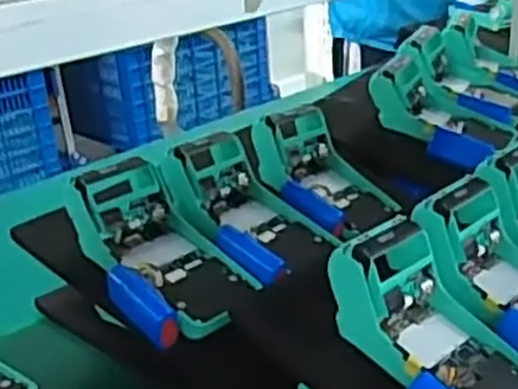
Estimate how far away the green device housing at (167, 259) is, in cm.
62.7
